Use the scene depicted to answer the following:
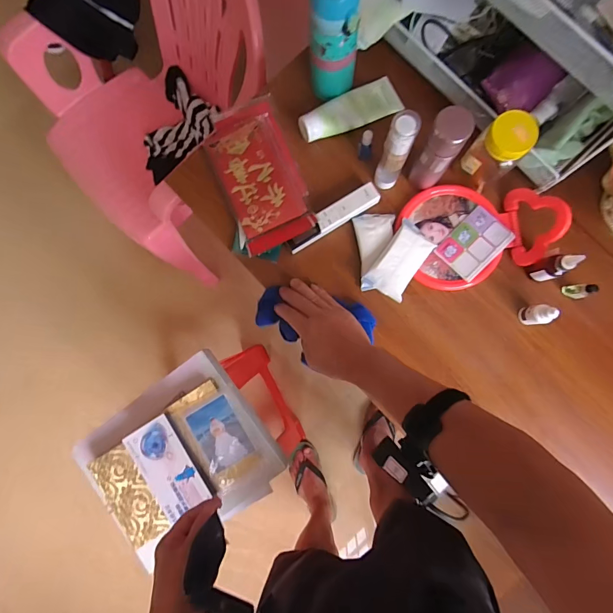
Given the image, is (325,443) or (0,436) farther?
(0,436)

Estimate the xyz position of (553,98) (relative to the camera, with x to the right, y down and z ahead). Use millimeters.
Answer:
(348, -293, 530)

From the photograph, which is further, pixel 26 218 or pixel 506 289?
pixel 26 218

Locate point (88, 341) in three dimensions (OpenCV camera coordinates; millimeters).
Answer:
(-944, 154, 1629)

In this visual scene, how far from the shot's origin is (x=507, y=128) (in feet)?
1.474

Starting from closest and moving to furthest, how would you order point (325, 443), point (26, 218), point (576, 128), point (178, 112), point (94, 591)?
1. point (576, 128)
2. point (178, 112)
3. point (325, 443)
4. point (94, 591)
5. point (26, 218)

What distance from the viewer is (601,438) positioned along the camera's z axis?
520mm

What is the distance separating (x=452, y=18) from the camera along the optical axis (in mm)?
539

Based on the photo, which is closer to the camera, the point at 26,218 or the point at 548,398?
the point at 548,398

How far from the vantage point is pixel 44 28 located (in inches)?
32.30

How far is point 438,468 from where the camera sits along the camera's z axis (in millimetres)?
370

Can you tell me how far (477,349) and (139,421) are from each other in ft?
2.119

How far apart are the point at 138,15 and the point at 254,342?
0.921m

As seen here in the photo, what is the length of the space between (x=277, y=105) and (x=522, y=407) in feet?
1.879

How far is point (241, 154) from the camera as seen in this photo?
562 millimetres

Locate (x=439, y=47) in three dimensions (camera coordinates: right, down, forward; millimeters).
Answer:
(189, -367, 533)

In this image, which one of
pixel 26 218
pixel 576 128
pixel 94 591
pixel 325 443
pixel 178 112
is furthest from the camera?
pixel 26 218

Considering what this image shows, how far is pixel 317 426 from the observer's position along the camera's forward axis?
122.3 cm

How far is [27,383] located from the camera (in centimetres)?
151.7

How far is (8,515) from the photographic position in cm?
143.2

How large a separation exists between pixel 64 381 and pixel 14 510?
1.643ft

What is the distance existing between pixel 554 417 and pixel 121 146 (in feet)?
3.504

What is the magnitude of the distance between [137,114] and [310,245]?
71.7 centimetres
